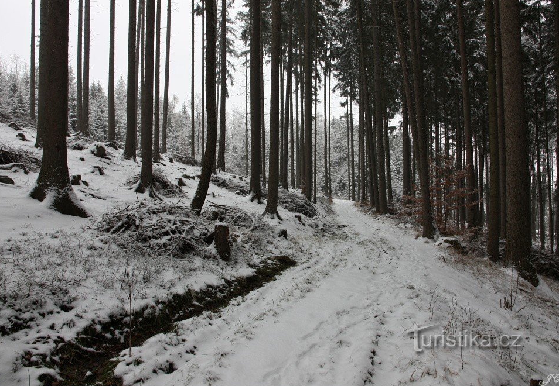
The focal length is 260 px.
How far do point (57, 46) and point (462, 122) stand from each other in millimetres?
21304

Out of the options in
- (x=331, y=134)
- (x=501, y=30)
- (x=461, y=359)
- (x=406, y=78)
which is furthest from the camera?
(x=331, y=134)

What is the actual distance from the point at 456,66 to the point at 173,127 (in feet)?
131

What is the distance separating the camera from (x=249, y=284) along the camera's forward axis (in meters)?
5.26

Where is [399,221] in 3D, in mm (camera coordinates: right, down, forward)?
(6429, 1554, 14125)

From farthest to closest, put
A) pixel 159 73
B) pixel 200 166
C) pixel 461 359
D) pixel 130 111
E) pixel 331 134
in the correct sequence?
pixel 331 134, pixel 200 166, pixel 159 73, pixel 130 111, pixel 461 359

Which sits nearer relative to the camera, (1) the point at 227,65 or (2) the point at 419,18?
(2) the point at 419,18

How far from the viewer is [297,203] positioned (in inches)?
552

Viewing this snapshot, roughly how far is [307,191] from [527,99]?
42.7 feet

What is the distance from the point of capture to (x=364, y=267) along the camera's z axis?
20.4 ft

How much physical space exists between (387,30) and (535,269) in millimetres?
13897

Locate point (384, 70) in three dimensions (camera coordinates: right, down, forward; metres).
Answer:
(6.52, -7.67, 16.43)

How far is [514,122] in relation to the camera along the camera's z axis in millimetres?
6177

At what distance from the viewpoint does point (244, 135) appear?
4937 centimetres

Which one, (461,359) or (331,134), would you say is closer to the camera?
(461,359)

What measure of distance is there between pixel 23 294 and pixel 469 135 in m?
13.5

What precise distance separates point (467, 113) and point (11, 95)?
41.6m

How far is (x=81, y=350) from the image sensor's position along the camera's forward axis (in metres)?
2.85

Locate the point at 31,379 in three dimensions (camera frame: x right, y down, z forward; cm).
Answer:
(-223, 168, 238)

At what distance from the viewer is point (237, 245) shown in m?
6.60

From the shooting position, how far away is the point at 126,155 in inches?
522

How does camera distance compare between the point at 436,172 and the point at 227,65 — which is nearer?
the point at 436,172

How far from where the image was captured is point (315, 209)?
1468 centimetres
